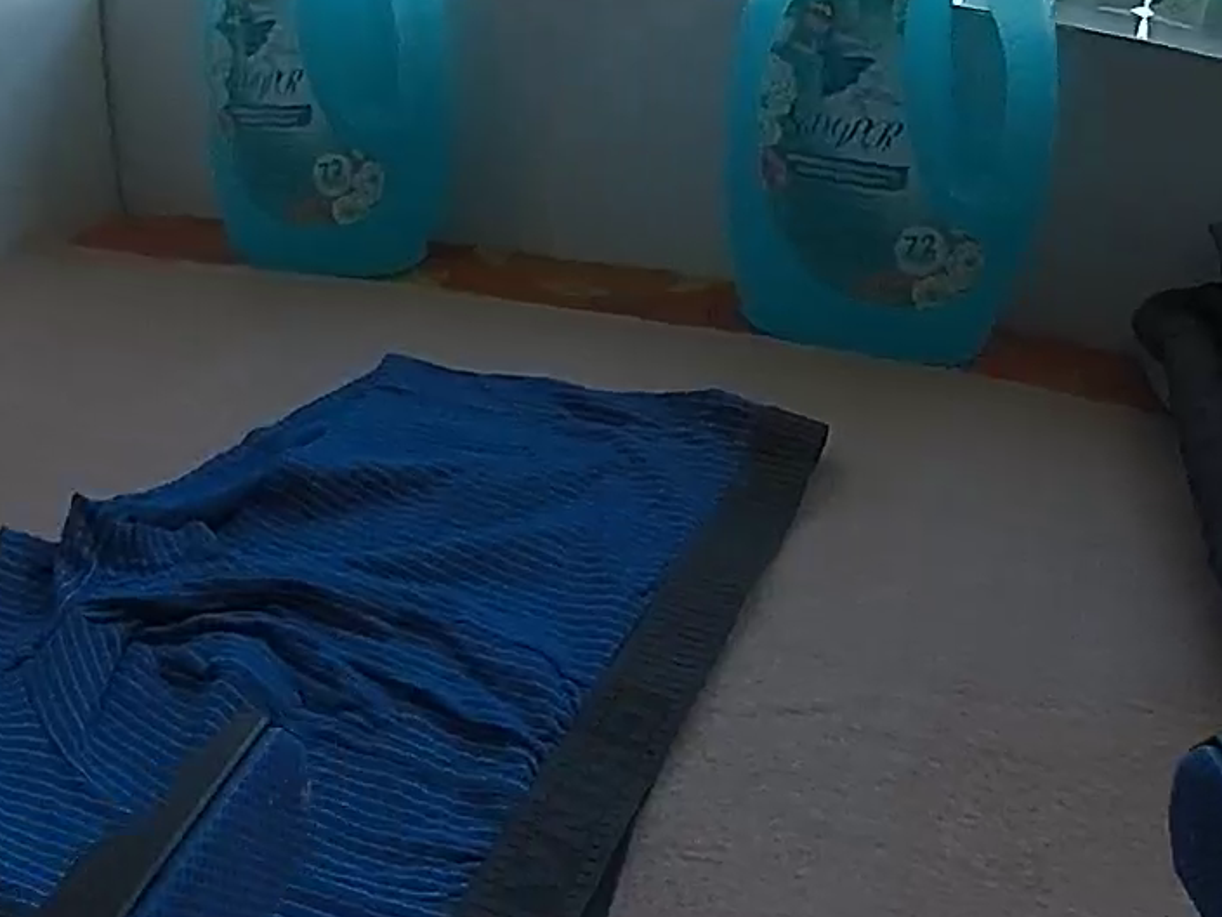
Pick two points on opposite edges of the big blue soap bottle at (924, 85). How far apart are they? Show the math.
True size ≈ 16.0 cm
Edges: (735, 64), (1056, 100)
Size in the image = √((1056 - 735)² + (100 - 64)²) = 323 px
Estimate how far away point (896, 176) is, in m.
0.51
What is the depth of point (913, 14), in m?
0.47
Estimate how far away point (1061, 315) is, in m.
0.58
